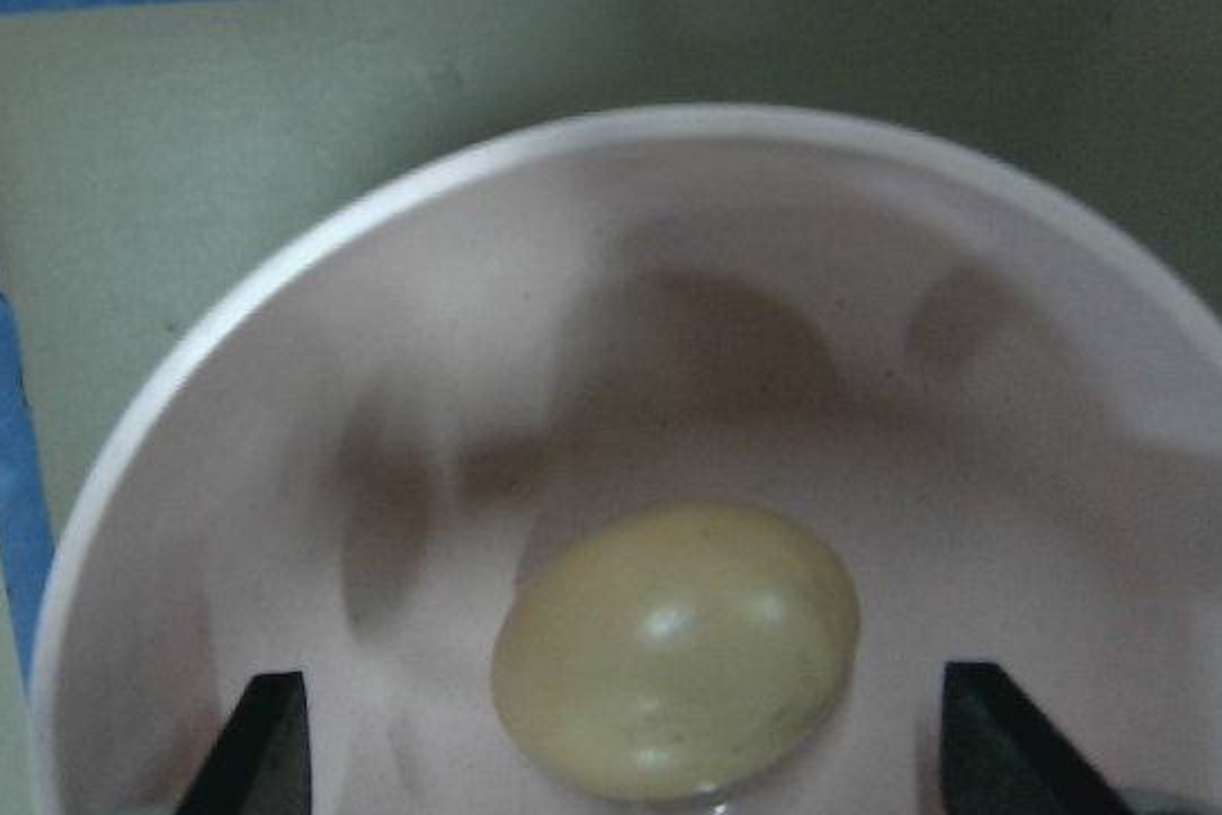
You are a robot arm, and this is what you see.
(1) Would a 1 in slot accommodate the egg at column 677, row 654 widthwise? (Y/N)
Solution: N
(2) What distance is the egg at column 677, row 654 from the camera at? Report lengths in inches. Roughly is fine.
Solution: 6 in
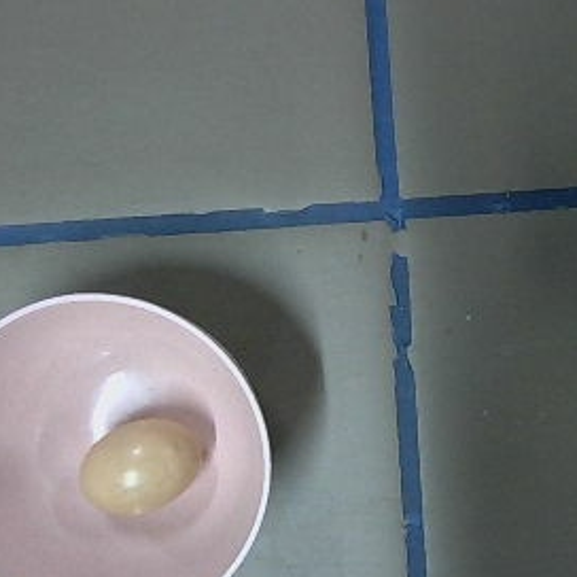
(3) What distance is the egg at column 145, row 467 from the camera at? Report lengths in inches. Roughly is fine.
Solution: 18 in
